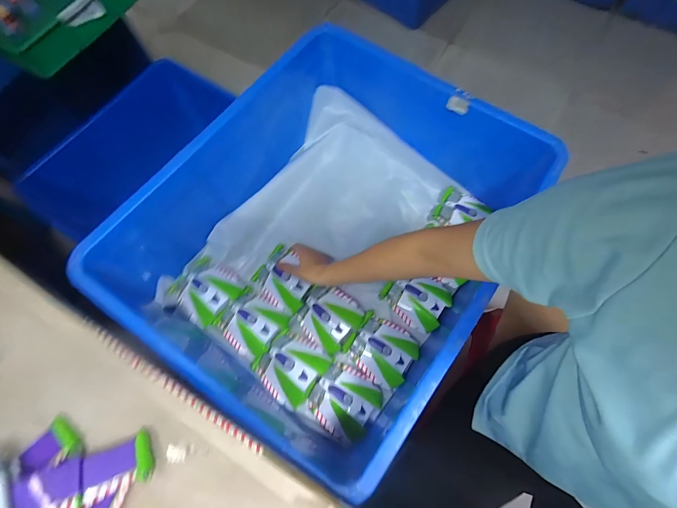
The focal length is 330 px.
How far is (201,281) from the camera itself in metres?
0.636

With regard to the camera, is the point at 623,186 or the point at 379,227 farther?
the point at 379,227

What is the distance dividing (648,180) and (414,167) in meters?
0.559

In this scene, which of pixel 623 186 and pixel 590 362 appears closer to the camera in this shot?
pixel 623 186

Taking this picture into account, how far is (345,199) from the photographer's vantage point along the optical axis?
2.319 ft

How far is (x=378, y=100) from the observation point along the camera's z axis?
66.8 cm

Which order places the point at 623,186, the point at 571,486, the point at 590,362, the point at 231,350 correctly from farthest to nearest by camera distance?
the point at 231,350 → the point at 571,486 → the point at 590,362 → the point at 623,186

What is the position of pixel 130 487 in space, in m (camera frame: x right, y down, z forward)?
(-0.192, 0.216, 0.312)

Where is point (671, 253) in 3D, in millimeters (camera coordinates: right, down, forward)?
(176, 0, 166)

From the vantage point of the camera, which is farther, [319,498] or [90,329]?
[90,329]

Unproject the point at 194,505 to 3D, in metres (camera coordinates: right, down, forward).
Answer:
(-0.134, 0.234, 0.311)

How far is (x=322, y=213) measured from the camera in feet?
2.306

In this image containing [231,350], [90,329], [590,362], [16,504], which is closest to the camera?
[590,362]

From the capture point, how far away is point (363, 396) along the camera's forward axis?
55.7cm

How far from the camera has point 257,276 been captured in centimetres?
64.8

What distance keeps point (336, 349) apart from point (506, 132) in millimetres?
477

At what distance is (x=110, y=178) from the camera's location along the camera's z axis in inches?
44.34

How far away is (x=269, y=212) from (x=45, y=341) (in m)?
0.452

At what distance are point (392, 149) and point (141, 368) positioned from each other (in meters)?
0.598

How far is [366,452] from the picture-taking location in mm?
505

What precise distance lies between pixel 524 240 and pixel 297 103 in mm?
595

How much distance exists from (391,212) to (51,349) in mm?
570

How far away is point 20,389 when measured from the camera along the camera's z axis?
35.8cm
